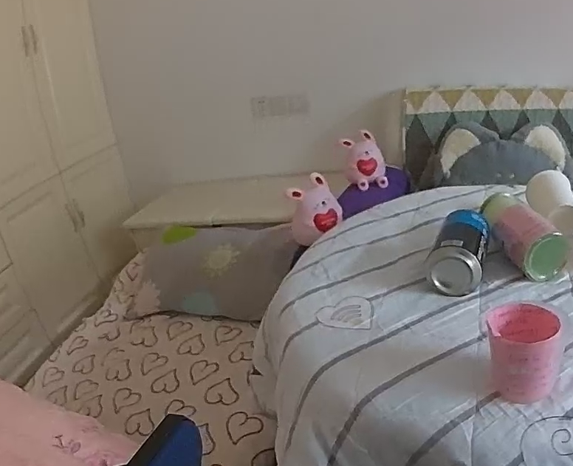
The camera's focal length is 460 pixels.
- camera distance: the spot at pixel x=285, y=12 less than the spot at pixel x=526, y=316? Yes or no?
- No.
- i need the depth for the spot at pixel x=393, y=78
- 151 centimetres.
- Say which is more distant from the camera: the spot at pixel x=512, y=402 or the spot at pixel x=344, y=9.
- The spot at pixel x=344, y=9.
